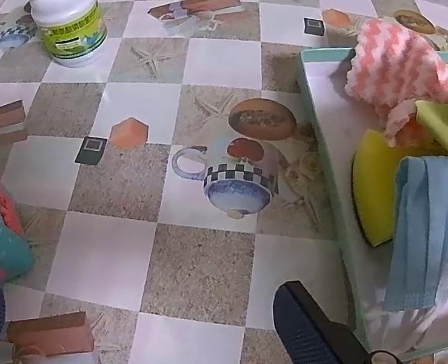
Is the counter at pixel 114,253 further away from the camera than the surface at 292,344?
Yes

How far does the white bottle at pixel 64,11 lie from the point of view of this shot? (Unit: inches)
10.2 inches, roughly.

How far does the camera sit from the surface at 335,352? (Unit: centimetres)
It's 8.0 centimetres away.

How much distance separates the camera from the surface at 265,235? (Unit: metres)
The surface at 265,235 sits about 0.246 metres away.

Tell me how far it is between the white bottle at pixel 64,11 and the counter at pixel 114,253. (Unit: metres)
Approximately 0.197 metres.

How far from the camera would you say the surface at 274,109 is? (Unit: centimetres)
It's about 29.4 centimetres away.

